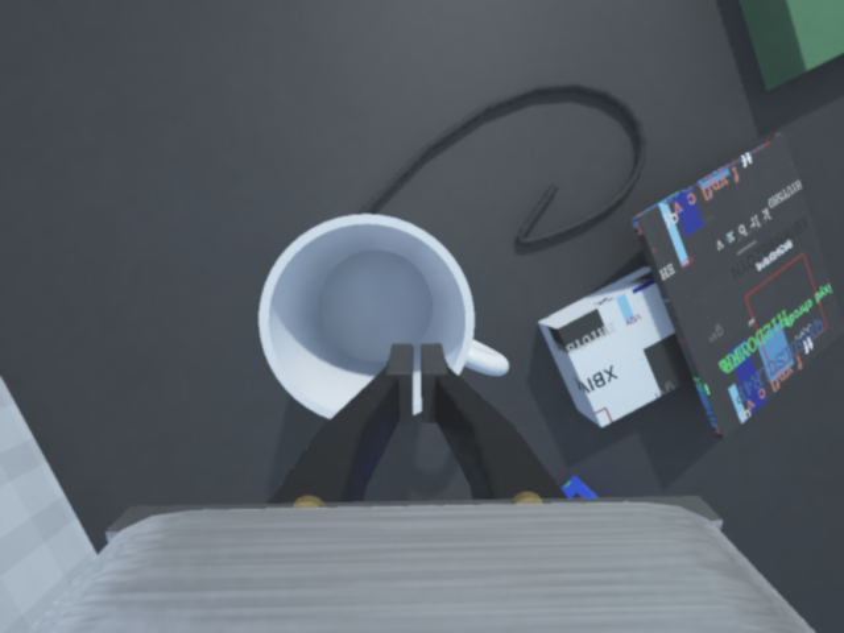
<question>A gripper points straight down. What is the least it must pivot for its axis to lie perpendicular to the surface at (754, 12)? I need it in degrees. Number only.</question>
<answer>90</answer>
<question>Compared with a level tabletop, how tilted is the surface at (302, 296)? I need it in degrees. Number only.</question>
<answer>86</answer>
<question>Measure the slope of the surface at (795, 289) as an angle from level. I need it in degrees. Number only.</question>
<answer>13</answer>
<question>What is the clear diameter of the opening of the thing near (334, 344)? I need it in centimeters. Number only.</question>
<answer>8.8</answer>
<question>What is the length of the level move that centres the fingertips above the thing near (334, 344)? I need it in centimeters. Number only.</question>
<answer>2.3</answer>
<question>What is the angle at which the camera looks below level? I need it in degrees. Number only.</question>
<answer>81</answer>
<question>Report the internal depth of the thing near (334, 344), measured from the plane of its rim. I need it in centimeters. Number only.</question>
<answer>8.1</answer>
